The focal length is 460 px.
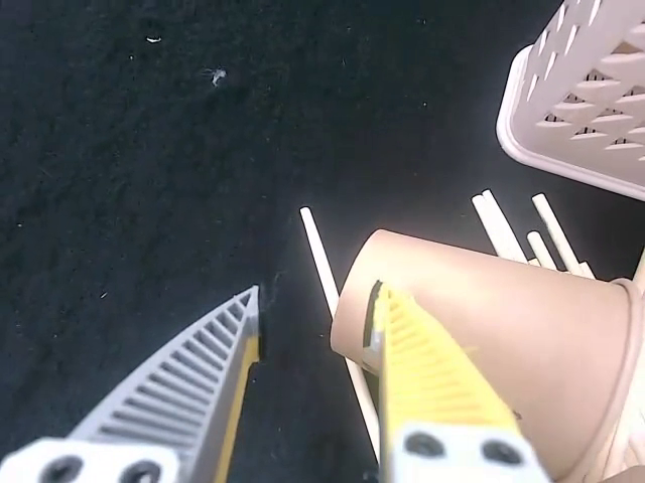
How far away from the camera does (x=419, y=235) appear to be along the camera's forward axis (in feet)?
0.711

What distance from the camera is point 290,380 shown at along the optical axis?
19.8 centimetres

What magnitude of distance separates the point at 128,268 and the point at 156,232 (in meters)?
0.020

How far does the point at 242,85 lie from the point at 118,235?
0.323 ft

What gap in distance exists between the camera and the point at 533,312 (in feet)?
0.471

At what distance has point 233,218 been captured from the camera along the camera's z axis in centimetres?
21.8

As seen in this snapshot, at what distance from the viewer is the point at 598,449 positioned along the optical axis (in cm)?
12.8

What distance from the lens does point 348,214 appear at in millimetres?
220

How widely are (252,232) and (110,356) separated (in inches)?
3.22

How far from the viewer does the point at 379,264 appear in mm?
168

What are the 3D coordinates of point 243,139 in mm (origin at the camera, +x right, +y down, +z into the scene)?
(-34, -48, 230)

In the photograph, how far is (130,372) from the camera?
0.196 m

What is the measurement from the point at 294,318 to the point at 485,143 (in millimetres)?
128

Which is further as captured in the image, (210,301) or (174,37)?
(174,37)

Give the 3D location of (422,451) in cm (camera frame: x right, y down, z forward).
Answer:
(1.9, 3.7, 7.8)

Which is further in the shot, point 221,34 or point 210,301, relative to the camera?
point 221,34

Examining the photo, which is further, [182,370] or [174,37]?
[174,37]
